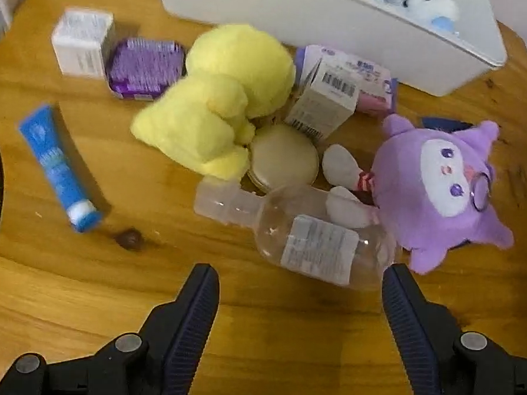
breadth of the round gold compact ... 0.044 m.
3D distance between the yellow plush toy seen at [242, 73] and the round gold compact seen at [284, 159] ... 0.060 m.
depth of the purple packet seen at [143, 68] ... 0.222 m.
